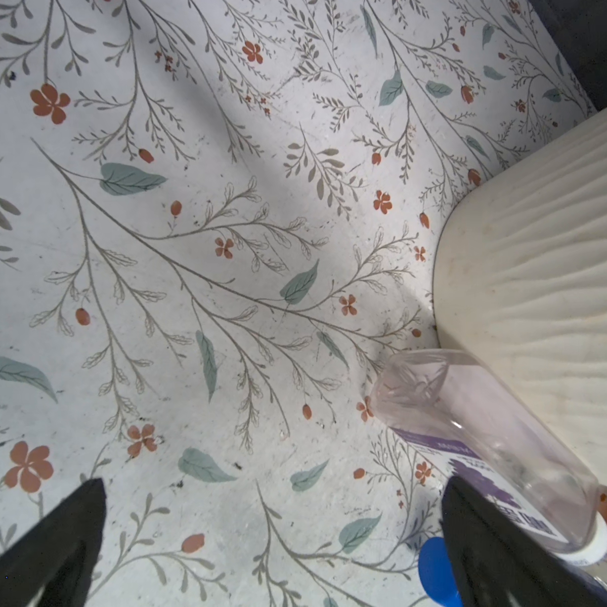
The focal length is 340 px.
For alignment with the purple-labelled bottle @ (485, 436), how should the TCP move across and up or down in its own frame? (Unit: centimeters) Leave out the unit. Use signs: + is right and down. (10.4, 3.8)
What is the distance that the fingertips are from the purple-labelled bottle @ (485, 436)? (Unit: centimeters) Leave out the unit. 12.4
